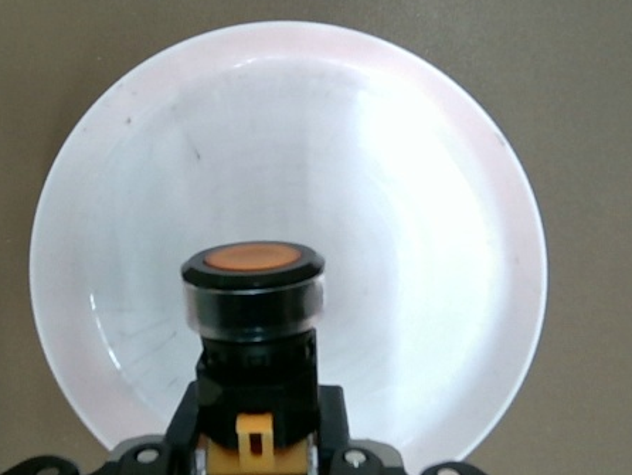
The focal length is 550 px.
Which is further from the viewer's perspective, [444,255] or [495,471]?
[495,471]

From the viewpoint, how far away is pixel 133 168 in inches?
7.96

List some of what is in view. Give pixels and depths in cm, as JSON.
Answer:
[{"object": "plate", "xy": [415, 203], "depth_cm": 20.4}]

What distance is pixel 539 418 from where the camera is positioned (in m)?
0.227

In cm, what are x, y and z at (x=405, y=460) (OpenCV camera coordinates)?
(3.5, 8.7, 21.8)

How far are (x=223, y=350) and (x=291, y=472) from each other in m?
0.033

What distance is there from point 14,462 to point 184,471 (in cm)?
15.2

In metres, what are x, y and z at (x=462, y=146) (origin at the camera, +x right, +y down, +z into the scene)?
(0.052, -0.032, 0.193)

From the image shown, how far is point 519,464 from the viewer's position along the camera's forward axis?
231 millimetres

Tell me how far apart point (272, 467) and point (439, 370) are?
0.340 feet

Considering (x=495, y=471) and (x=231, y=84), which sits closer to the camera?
(x=231, y=84)

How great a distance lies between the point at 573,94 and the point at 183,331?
0.566ft

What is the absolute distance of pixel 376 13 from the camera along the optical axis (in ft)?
0.639

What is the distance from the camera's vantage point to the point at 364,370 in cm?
21.9

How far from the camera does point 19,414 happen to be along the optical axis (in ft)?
0.746

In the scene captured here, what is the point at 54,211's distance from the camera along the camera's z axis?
199 mm

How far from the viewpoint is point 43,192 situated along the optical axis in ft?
0.646

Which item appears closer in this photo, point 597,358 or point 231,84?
point 231,84
